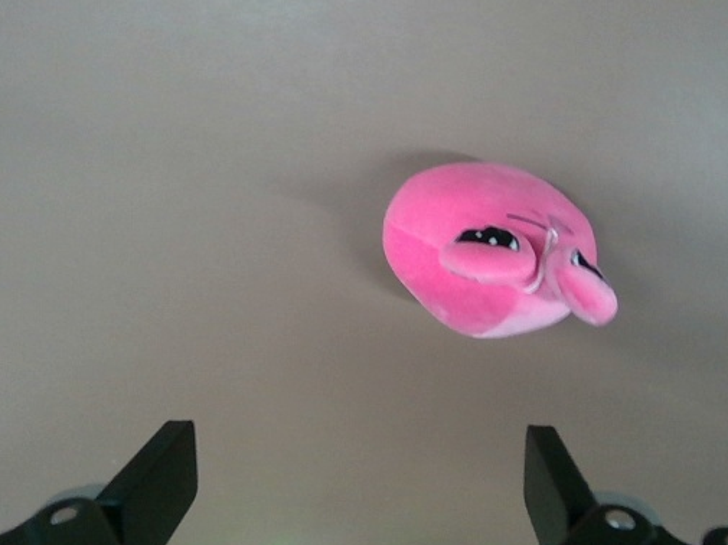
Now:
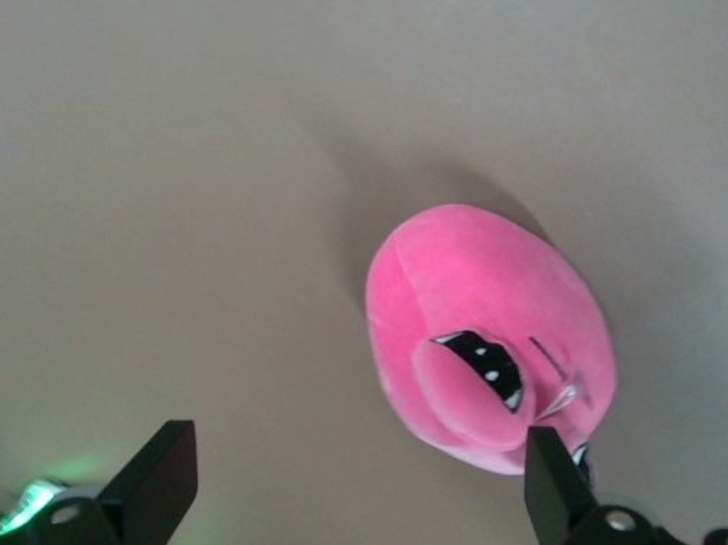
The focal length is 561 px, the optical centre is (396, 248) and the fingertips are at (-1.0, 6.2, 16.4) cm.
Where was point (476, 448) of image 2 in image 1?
[519, 302]
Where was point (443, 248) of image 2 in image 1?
[421, 202]
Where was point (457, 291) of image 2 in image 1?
[445, 218]
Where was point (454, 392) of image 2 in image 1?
[475, 258]
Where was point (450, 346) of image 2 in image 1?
[458, 241]
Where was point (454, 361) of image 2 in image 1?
[465, 244]
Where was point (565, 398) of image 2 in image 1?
[552, 238]
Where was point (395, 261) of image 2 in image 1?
[397, 230]
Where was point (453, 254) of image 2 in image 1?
[430, 200]
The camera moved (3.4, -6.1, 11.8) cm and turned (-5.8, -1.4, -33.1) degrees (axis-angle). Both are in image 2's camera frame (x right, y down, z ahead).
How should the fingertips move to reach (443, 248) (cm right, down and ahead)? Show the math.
In image 1: (421, 202)
Lens distortion: small
Without the rotation = (421, 202) rotated by (5.8, 1.4, 33.1) degrees = (472, 173)
Parallax in y = 173 − 248 = -75 px
Pixels from centre = 173 − 248 = -75 px
Depth = (focal length × move down − pixels from centre × move ahead) / parallax = (561 × (-6.1) − (-75) × 11.8) / (-75) = (-3422.1 − (-885)) / (-75) = -2537.1 / (-75) = 33.8 cm
Right of the camera = (x − centre x) × depth / focal length = (443 − 396) × 33.8 / 561 = 2.8 cm
Down from the camera = (y − centre y) × depth / focal length = (248 − 248) × 33.8 / 561 = 0.0 cm
From the fingertips = (right, down, depth) − fingertips = (2.8, 0.0, 33.8) − (-1.0, 6.2, 16.4) = (3.8, -6.2, 17.4) cm
Would the fingertips close on that exact spot? no
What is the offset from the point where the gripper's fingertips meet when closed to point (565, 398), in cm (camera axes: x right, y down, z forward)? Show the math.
In image 1: (552, 238)
Lens distortion: small
Without the rotation = (552, 238) rotated by (5.8, 1.4, 33.1) degrees = (562, 275)
Parallax in y = 275 − 398 = -123 px
Pixels from centre = 275 − 248 = 27 px
Depth = (focal length × move down − pixels from centre × move ahead) / parallax = (561 × (-6.1) − 27 × 11.8) / (-123) = (-3422.1 − 318.6) / (-123) = -3740.7 / (-123) = 30.4 cm
Right of the camera = (x − centre x) × depth / focal length = (565 − 396) × 30.4 / 561 = 9.2 cm
Down from the camera = (y − centre y) × depth / focal length = (398 − 248) × 30.4 / 561 = 8.1 cm
From the fingertips = (right, down, depth) − fingertips = (9.2, 8.1, 30.4) − (-1.0, 6.2, 16.4) = (10.2, 1.9, 14.0) cm
Would the fingertips close on that exact spot? no
